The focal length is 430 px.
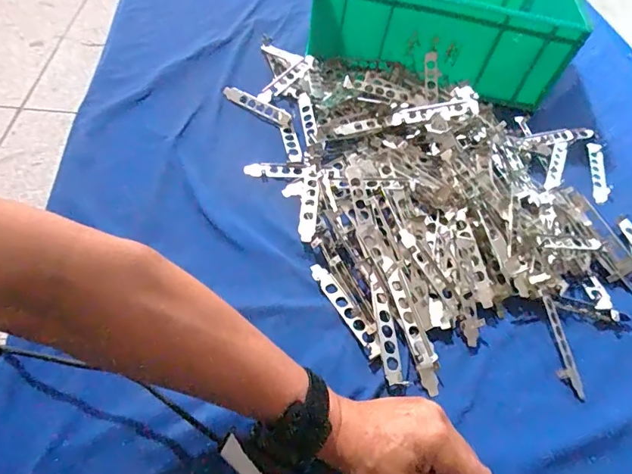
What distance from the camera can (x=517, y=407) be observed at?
417 mm

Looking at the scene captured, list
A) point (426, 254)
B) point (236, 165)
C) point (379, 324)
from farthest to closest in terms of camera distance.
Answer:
point (236, 165), point (426, 254), point (379, 324)

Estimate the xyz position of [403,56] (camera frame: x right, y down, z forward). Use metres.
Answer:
(0.139, -0.286, 0.689)

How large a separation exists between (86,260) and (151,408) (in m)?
0.20

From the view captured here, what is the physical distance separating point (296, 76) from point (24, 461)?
1.883ft

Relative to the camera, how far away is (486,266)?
49.2 centimetres

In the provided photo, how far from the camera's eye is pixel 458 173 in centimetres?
54.6

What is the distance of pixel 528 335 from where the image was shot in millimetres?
465

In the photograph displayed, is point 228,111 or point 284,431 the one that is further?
point 228,111

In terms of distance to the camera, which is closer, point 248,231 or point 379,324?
point 379,324

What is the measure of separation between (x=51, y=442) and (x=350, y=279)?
0.30m

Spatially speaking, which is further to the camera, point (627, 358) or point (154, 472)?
point (627, 358)

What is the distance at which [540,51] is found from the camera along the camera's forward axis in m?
0.64

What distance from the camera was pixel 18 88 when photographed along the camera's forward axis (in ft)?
5.12

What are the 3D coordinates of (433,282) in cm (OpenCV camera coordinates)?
(12.6, 4.9, 46.6)

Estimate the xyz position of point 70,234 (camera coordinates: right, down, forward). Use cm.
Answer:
(-13.0, -0.1, 23.0)

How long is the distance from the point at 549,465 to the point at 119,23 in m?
0.83

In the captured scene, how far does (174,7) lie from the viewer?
0.77 m

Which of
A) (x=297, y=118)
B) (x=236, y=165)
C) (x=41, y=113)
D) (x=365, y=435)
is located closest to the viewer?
(x=365, y=435)

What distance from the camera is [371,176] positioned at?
0.54 meters

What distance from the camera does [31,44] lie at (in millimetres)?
1760

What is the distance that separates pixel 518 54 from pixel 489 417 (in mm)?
520

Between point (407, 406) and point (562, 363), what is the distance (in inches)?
8.43
